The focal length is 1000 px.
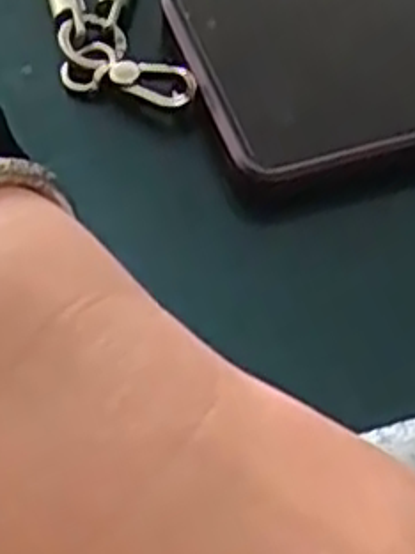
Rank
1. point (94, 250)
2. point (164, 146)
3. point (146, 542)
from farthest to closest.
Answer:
point (164, 146), point (94, 250), point (146, 542)

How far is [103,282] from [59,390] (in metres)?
0.022

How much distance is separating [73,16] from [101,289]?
0.159 metres

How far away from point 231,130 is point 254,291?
0.167 feet

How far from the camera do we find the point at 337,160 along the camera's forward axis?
268mm

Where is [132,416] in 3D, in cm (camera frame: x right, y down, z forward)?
(-1.1, 2.0, 14.2)

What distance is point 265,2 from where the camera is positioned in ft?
0.949

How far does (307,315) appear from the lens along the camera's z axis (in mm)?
309

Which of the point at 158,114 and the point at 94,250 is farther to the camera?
the point at 158,114

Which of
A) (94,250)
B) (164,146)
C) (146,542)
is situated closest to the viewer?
(146,542)

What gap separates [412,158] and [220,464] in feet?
0.510

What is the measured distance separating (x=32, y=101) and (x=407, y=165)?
0.107 metres

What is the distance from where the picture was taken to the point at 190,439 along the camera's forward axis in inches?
5.68

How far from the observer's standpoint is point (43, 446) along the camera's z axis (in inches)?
5.41

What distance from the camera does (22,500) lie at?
5.41 inches

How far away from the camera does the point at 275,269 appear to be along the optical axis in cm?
29.3

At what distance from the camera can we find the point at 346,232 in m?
0.297

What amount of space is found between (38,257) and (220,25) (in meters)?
0.161

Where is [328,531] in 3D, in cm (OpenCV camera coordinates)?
(1.7, 3.7, 14.6)

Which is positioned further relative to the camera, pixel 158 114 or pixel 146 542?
pixel 158 114

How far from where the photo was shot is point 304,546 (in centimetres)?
14.2

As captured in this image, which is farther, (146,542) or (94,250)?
(94,250)

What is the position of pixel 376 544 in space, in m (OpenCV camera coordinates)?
(0.024, 0.039, 0.147)
